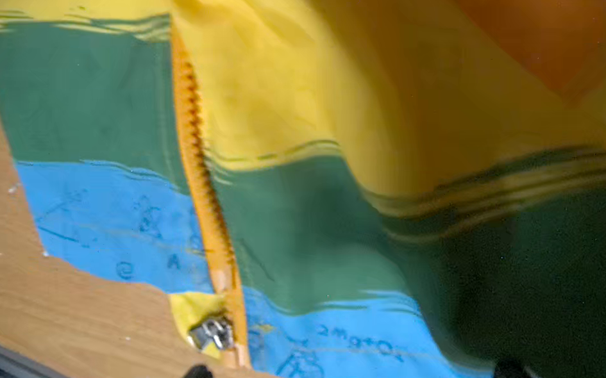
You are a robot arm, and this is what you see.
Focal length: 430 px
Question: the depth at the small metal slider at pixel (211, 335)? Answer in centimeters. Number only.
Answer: 18.4

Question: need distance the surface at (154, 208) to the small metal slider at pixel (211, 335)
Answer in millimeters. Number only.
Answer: 53

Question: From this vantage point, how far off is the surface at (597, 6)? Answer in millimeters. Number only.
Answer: 86

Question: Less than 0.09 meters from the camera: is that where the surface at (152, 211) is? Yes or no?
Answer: No.

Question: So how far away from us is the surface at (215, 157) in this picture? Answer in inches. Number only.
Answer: 4.6

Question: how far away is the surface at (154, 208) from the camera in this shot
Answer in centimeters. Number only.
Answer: 17.2

